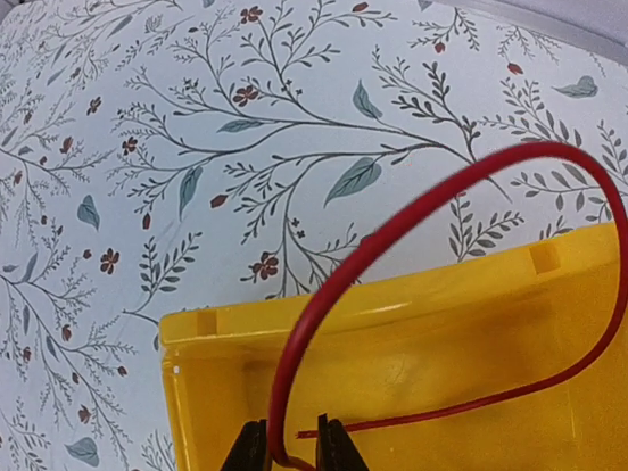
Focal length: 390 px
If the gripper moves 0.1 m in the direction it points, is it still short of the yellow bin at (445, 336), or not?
no
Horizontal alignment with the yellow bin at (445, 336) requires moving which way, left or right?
right
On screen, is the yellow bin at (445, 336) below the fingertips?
no
